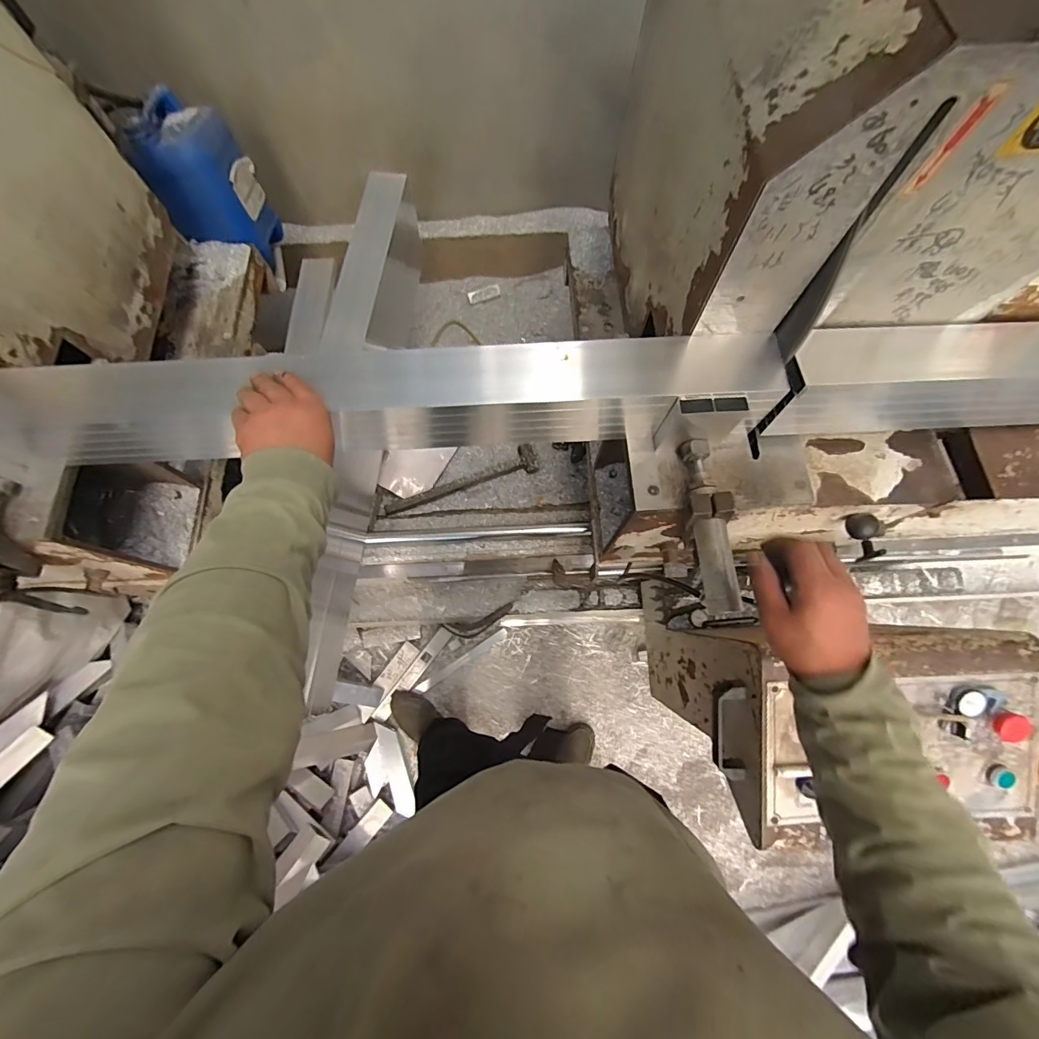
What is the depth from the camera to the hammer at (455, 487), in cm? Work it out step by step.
Opposite edges: (383, 507), (538, 460)
Actual size parallel to the image plane ≈ 37.8 cm
Size in pixels = √((538 - 383)² + (507 - 460)²) = 162 px
Focal length ≈ 450 px
Distance from the camera = focal length × actual size / size in pixels = 450 × 37.8 / 162 = 105.0 cm
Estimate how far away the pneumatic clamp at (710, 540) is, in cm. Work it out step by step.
Opposite edges: (700, 438), (726, 621)
Actual size parallel to the image plane ≈ 22.1 cm
Size in pixels = √((726 - 700)² + (621 - 438)²) = 185 px
Distance from the camera = focal length × actual size / size in pixels = 450 × 22.1 / 185 = 53.8 cm
